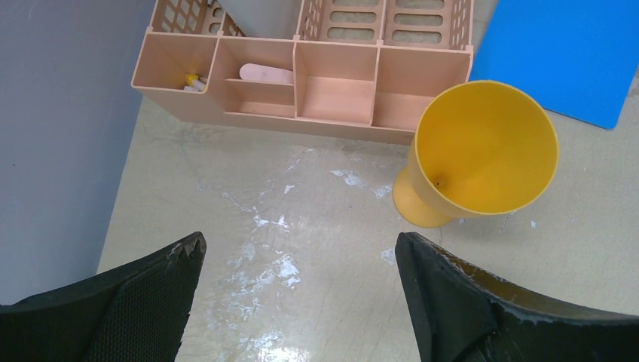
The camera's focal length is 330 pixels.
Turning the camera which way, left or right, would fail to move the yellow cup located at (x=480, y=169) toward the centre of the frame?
left
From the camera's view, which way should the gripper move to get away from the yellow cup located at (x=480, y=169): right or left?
left
